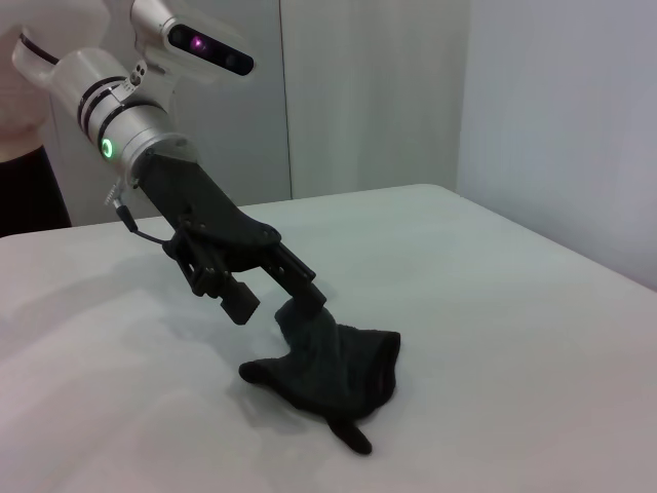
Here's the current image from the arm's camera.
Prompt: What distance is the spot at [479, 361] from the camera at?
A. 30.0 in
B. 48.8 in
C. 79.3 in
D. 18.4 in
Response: D. 18.4 in

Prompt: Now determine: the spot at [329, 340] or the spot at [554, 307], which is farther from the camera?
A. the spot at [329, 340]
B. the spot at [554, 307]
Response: B. the spot at [554, 307]

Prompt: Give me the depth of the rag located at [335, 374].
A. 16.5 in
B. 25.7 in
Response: A. 16.5 in

